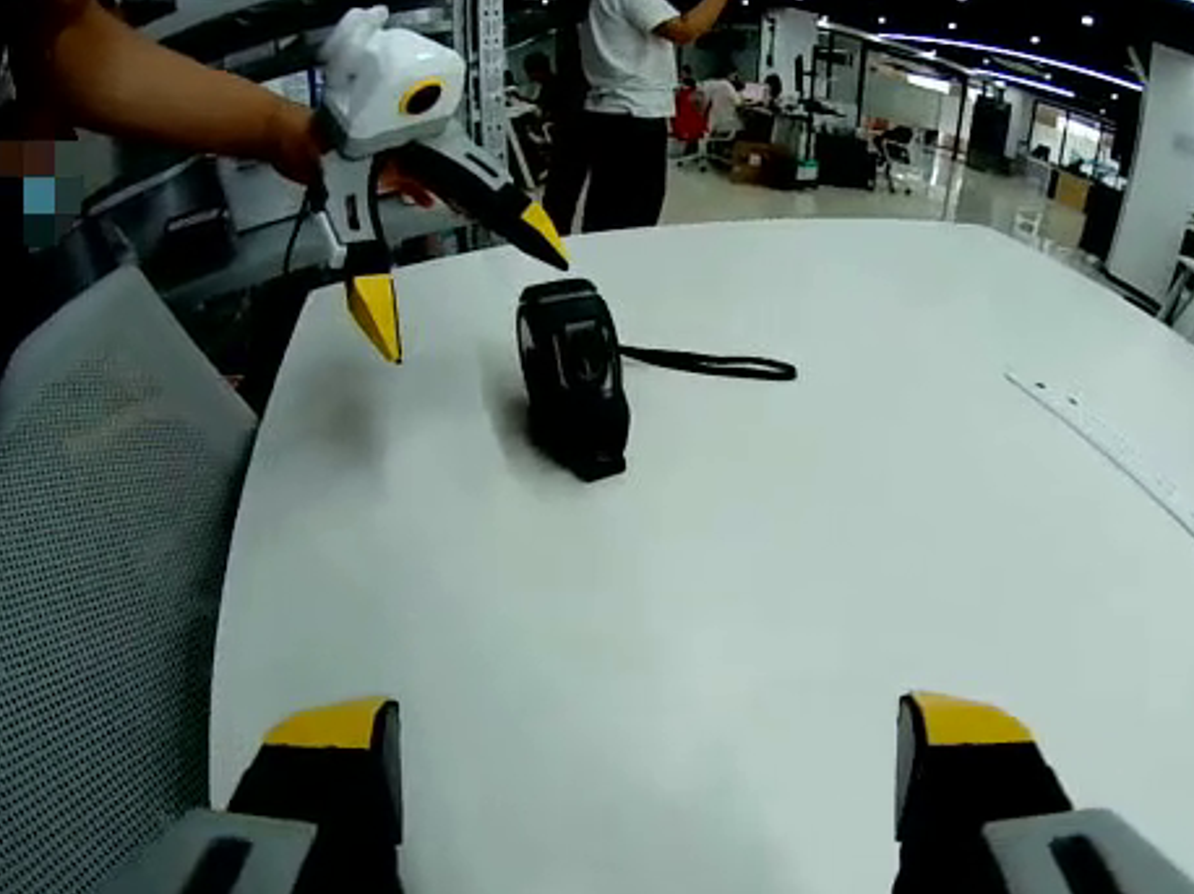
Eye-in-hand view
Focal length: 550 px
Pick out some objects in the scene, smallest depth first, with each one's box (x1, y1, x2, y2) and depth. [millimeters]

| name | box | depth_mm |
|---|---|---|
| black tape measure | [516, 279, 798, 480] | 272 |
| metal shelf | [162, 201, 477, 308] | 856 |
| black office chair | [879, 125, 915, 195] | 4620 |

